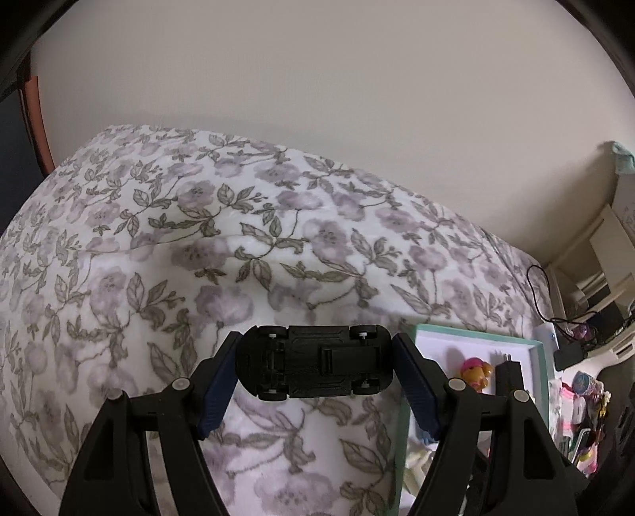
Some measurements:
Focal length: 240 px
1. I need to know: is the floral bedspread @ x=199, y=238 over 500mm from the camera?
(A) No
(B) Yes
A
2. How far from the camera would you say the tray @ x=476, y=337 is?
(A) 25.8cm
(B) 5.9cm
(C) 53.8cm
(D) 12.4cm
A
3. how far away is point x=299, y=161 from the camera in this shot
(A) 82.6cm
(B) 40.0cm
B
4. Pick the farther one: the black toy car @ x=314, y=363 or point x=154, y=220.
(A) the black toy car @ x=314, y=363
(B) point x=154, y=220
B
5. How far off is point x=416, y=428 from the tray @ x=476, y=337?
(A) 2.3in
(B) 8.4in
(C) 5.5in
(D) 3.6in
C
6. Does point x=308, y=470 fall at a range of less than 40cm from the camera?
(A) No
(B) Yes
B
